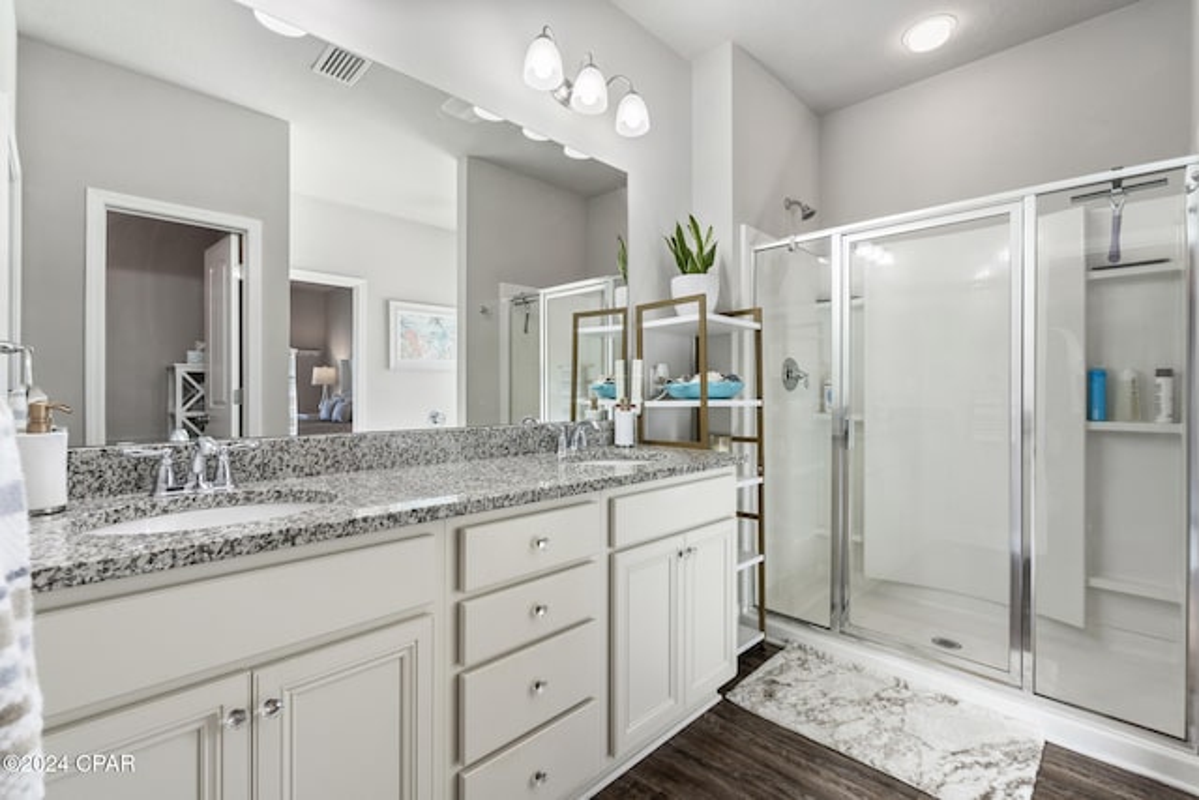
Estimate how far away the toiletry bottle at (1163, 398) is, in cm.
168.9
